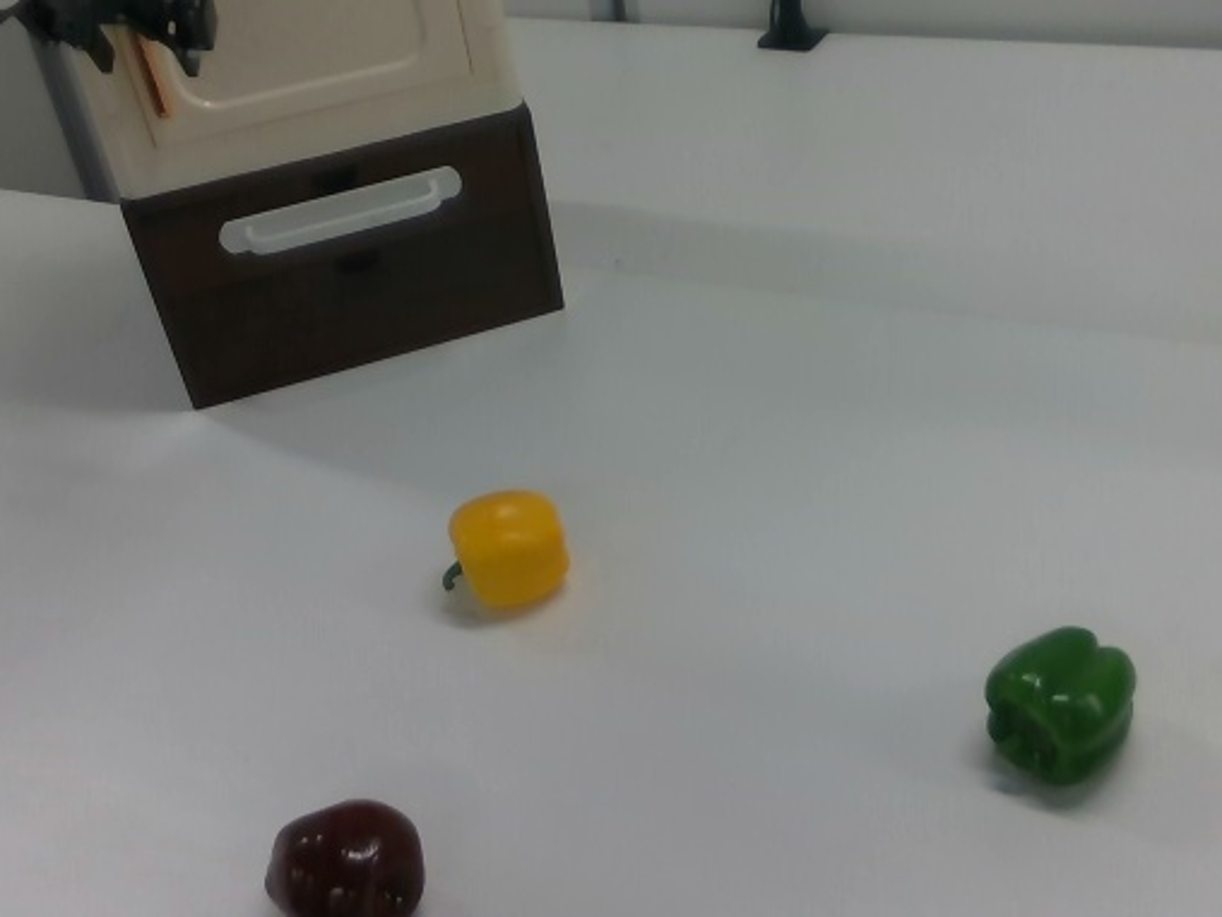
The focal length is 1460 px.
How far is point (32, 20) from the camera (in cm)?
104.3
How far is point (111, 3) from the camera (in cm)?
98.3
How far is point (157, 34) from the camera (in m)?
1.046
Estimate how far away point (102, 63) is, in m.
1.102
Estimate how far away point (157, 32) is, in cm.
104.4
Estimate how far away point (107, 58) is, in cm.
111.1
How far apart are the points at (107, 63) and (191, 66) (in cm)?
6.8
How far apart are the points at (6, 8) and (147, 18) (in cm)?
20.7
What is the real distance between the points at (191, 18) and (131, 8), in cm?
4.1
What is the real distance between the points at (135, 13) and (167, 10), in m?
0.033
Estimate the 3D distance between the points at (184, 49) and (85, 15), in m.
0.096
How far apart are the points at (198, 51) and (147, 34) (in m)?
0.053
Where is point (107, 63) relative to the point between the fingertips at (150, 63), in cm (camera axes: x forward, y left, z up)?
-0.8, 3.0, -0.1
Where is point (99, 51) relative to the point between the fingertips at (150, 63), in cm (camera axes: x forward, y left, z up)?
-2.2, 3.1, 0.5
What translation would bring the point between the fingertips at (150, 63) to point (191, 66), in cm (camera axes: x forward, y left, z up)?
-1.9, -3.7, -0.5
